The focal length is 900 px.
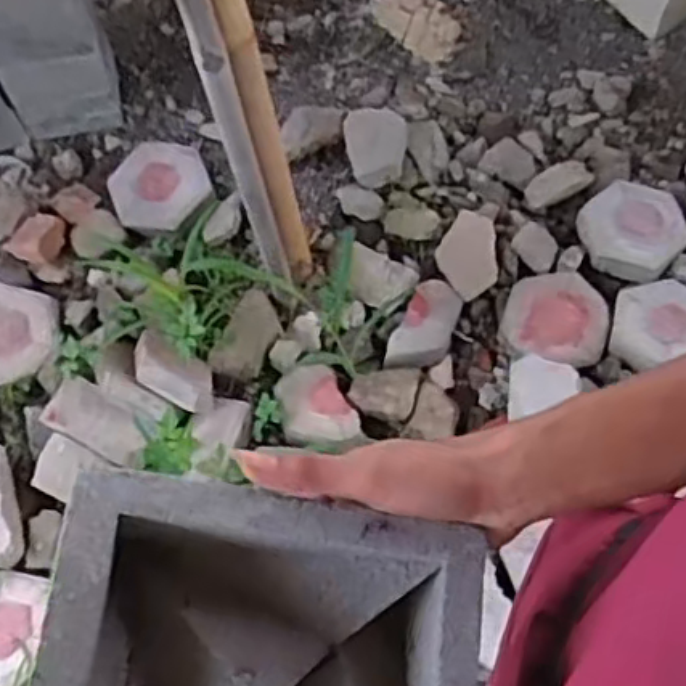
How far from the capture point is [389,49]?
210.4 cm

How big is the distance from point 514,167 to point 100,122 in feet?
2.933

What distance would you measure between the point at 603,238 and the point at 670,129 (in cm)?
40.0

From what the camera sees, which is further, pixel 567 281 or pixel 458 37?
pixel 458 37

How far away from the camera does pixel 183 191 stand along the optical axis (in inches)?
75.04

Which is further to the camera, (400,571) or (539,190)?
(539,190)

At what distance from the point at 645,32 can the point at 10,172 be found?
57.14 inches

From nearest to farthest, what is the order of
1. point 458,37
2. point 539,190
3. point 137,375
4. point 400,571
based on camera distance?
point 400,571
point 137,375
point 539,190
point 458,37

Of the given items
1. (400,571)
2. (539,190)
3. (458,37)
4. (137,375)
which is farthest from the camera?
(458,37)

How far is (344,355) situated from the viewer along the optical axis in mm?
1696

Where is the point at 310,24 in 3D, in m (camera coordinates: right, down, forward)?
(-0.069, -0.720, 2.133)

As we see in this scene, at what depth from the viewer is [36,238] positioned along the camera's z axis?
6.114ft

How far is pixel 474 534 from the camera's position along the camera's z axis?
442mm

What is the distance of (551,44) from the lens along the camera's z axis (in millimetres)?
2105

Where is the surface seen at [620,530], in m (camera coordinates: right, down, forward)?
(0.166, 0.112, 0.520)

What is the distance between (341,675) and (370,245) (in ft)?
4.753

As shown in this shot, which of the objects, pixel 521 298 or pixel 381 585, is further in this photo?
pixel 521 298

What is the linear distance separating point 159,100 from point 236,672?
1.828m

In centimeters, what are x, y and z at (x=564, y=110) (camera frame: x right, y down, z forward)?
(49.0, -51.0, 200.4)

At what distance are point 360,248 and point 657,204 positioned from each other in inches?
24.39

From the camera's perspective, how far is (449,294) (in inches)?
69.78

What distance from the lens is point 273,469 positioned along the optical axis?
42.3cm

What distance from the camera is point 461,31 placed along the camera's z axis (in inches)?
83.75
